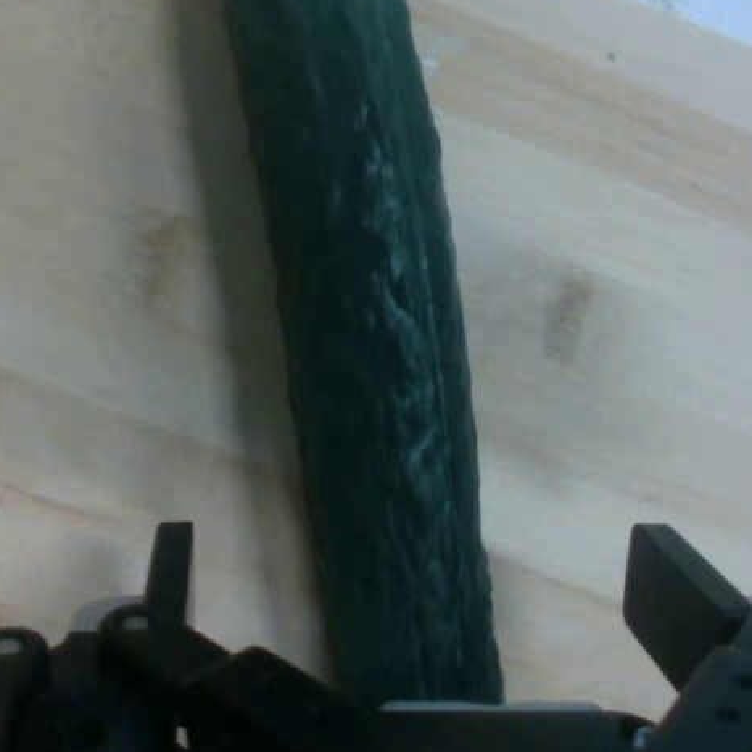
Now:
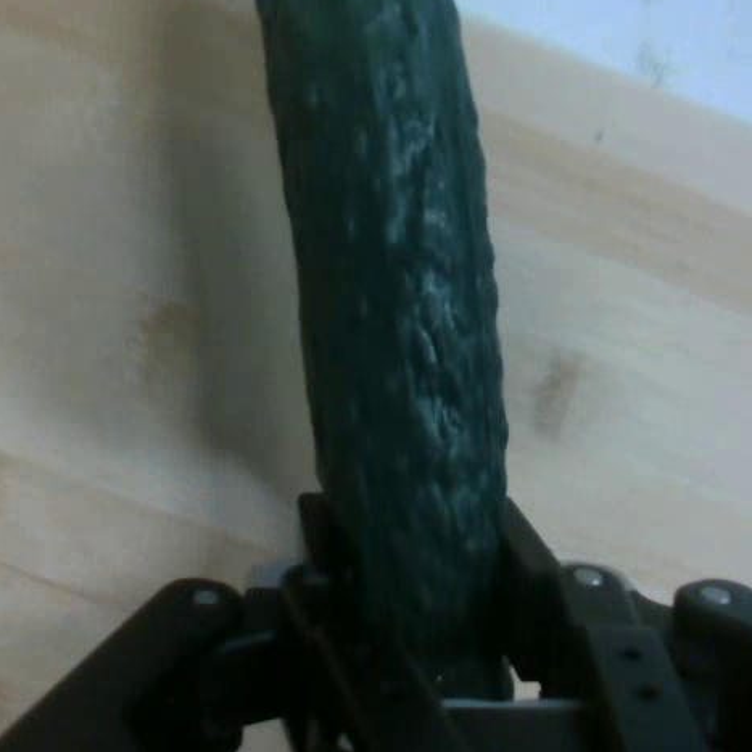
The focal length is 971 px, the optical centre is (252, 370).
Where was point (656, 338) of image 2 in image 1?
[669, 260]
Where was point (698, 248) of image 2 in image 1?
[711, 169]
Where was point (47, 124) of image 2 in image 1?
[46, 31]
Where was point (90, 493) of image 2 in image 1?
[89, 409]
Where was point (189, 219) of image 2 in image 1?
[192, 131]
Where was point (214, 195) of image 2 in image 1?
[218, 107]
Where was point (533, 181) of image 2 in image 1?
[545, 98]
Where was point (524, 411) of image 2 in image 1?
[535, 332]
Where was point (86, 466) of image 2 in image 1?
[84, 381]
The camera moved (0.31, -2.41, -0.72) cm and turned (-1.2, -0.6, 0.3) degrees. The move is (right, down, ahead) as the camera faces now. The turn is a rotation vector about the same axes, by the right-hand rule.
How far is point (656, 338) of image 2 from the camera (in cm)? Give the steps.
Same point in image 1: (669, 260)
Lens distortion: small
With the camera's turn undone = (669, 260) rotated by (1.2, 0.6, -0.3) degrees = (682, 237)
Disparity in y = 237 - 338 = -101 px
Pixels from centre = 237 - 370 = -133 px
Depth = (focal length * move down - pixels from centre * move ahead) / disparity = (971 * (-2.41) - (-133) * (-0.72)) / (-101) = (-2340.11 - 95.76) / (-101) = -2435.87 / (-101) = 24.1 cm
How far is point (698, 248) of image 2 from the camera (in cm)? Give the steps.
Same point in image 1: (711, 169)
Lens distortion: small
With the camera's turn undone = (711, 169) rotated by (1.2, 0.6, -0.3) degrees = (725, 144)
Disparity in y = 144 - 248 = -104 px
Pixels from centre = 144 - 370 = -226 px
Depth = (focal length * move down - pixels from centre * move ahead) / disparity = (971 * (-2.41) - (-226) * (-0.72)) / (-104) = (-2340.11 - 162.72) / (-104) = -2502.83 / (-104) = 24.1 cm
